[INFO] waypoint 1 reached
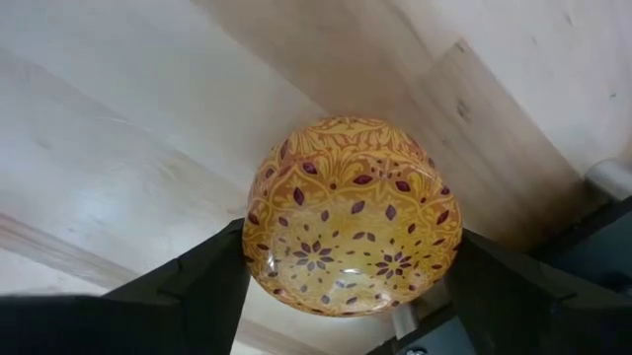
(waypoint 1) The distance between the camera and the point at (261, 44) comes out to 9.6 centimeters.
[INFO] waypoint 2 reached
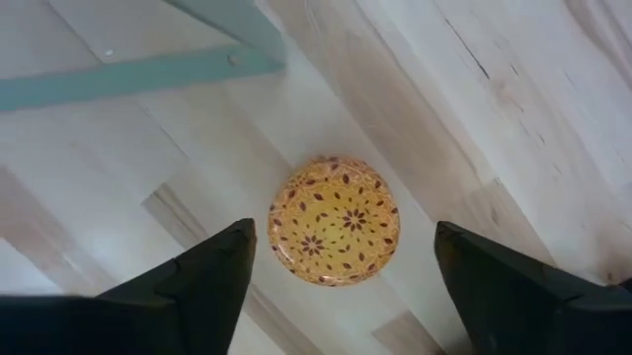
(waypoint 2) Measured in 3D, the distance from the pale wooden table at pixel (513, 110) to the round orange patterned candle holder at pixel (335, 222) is 11.4 centimeters.
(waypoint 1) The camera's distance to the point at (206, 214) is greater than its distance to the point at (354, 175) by 5.5 centimeters.
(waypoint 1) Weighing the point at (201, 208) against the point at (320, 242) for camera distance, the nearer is the point at (320, 242).
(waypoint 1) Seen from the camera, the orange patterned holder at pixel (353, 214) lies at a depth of 7.9 centimeters.
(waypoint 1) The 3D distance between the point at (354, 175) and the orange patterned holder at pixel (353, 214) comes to 1.0 centimeters.
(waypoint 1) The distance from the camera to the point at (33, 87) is 9.9 centimeters.
